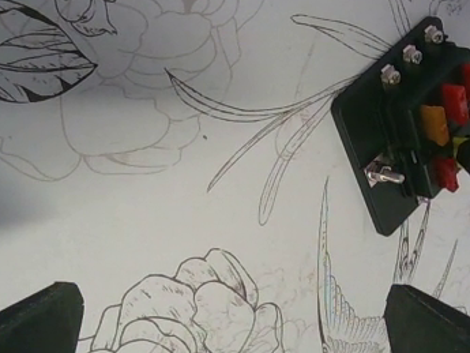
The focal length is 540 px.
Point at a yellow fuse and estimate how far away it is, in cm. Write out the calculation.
Position in the image: (433, 119)
Opposite edges: (431, 106), (438, 144)
Size in the image = sqrt((438 - 431)^2 + (144 - 106)^2) = 39 px
Actual size ≈ 1.8 cm
Depth = focal length * actual size / size in the image = 540 * 1.8 / 39 = 24.9 cm
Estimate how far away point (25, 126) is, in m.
0.160
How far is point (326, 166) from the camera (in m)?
0.239
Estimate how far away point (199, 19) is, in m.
0.180
